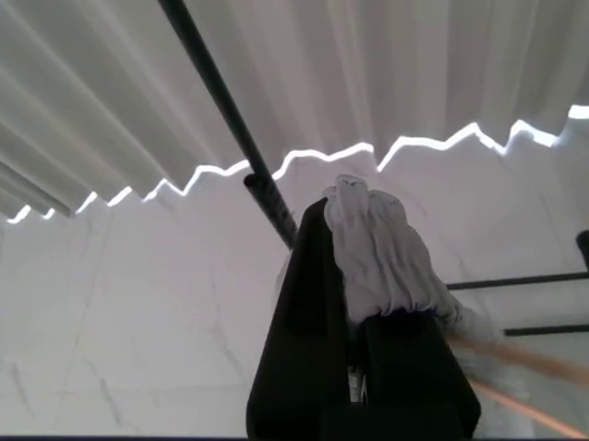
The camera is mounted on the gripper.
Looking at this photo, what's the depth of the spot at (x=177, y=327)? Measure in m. approximately 1.35 metres
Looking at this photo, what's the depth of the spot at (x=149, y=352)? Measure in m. approximately 1.34 metres
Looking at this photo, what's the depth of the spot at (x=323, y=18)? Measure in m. approximately 1.03 metres
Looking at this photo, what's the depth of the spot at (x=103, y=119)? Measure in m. approximately 1.35 metres
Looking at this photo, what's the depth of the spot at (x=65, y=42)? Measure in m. approximately 1.11 metres
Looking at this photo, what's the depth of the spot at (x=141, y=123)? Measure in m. approximately 1.38 metres
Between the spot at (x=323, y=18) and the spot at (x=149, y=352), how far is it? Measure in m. approximately 1.16 metres
